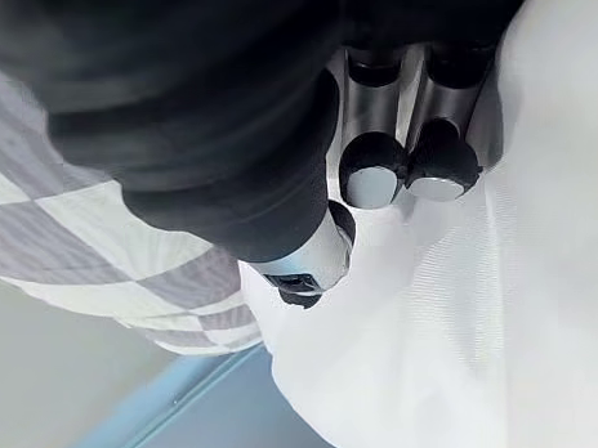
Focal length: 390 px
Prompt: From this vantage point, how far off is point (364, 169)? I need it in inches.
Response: 3.9 in

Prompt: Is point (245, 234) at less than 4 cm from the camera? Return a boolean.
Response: False

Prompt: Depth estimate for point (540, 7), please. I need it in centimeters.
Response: 7.7 cm

